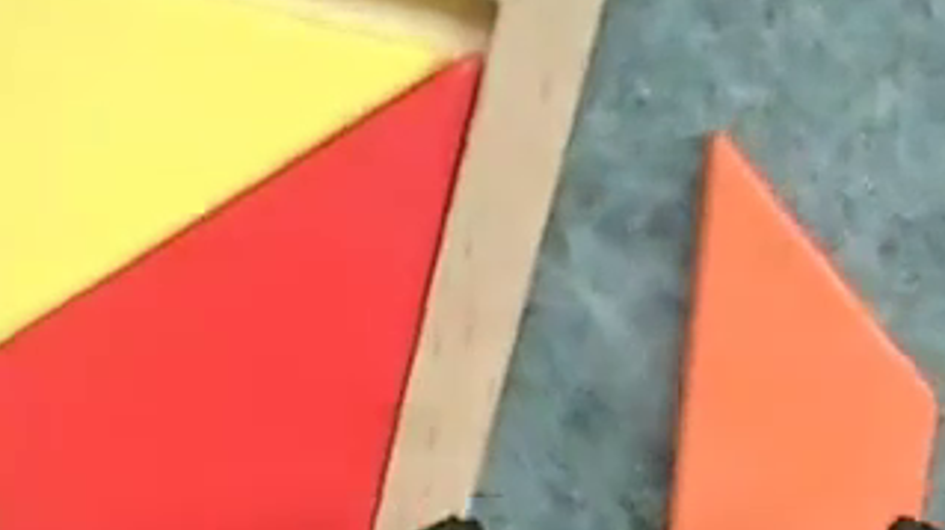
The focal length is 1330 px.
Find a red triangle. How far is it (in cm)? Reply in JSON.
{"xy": [170, 448], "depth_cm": 13.4}
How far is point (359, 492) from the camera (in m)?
0.14
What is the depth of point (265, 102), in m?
0.12
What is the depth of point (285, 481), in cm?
13.4
